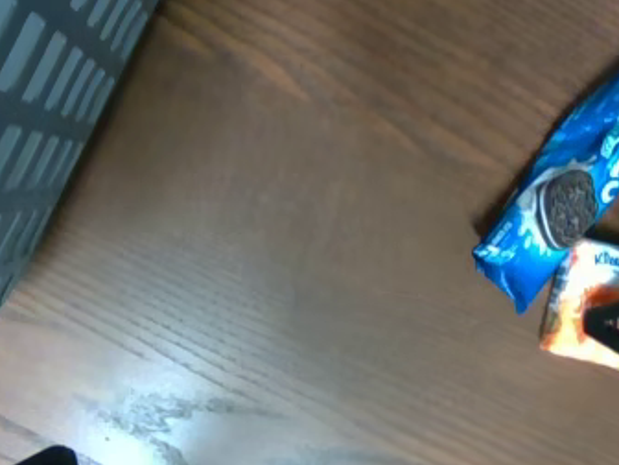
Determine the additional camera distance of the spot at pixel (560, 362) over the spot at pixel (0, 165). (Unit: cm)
Looks like 12.7 centimeters.
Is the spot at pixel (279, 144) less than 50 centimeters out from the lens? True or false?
True
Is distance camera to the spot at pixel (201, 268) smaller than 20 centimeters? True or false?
False
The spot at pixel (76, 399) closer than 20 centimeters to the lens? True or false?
False
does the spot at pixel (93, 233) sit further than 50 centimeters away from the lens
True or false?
False
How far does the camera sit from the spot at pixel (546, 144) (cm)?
About 36.8 centimeters from the camera.
